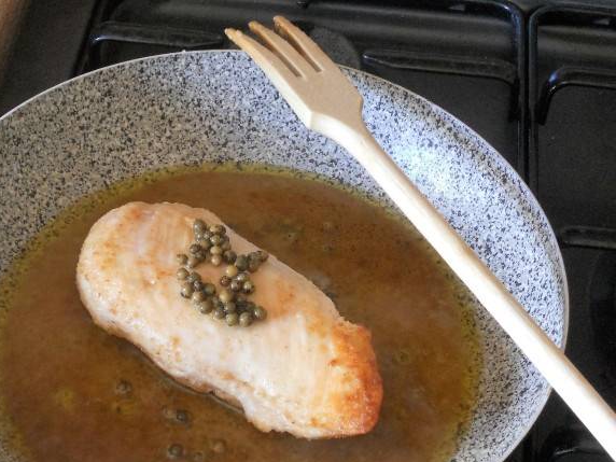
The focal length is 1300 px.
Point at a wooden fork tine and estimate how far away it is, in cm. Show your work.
Location: (264, 60)
Endpoints: (226, 28), (292, 86)
Size in the image = sqrt((292 - 226)^2 + (86 - 28)^2) = 88 px
Physical size ≈ 4.0 cm
Distance from the camera = focal length * physical size / size in the image = 1300 * 4.0 / 88 = 59.1 cm
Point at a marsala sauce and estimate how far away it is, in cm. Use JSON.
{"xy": [215, 438], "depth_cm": 55.4}
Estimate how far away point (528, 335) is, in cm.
49.3
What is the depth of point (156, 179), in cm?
65.0
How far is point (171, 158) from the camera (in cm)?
65.6
